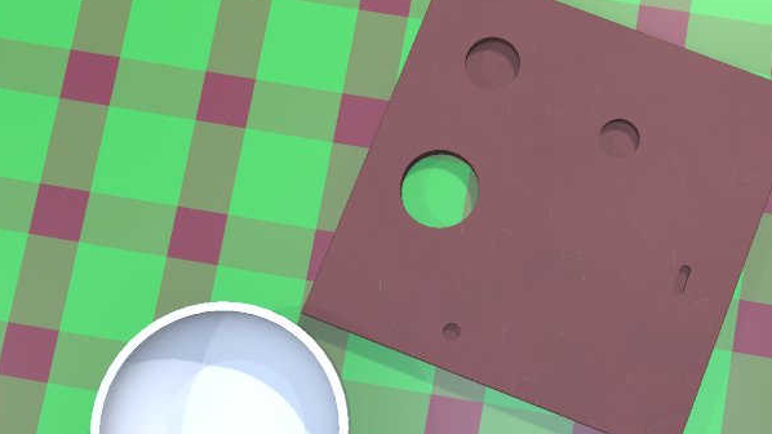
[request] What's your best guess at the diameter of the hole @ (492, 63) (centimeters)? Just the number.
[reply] 2.3
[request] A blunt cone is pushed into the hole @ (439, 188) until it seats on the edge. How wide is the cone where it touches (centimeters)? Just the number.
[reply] 3.3
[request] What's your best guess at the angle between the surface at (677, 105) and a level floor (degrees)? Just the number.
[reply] 0
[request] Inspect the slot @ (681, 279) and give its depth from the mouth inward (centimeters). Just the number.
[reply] 0.3
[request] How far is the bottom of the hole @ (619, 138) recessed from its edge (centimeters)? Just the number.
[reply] 0.5
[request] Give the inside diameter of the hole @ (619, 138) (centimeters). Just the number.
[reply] 1.7
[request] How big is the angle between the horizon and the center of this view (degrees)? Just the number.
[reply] 78
